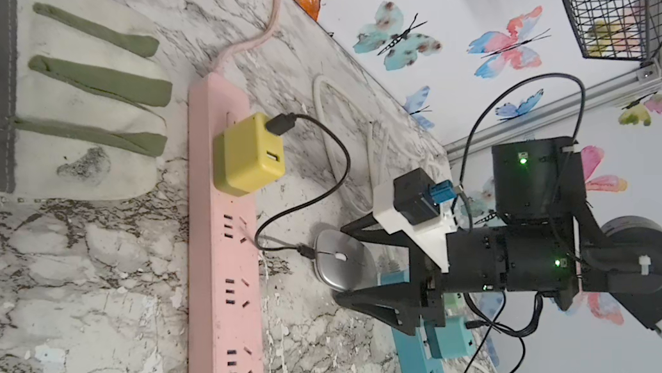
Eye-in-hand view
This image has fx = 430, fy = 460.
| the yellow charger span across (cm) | 5 |
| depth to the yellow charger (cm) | 28 |
